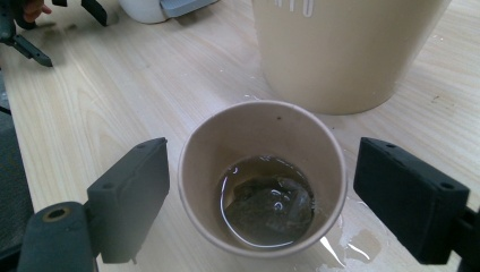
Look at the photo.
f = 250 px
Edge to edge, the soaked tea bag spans five centimetres.
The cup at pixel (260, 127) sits fourteen centimetres from the camera.
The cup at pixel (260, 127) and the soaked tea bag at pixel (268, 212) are five centimetres apart.
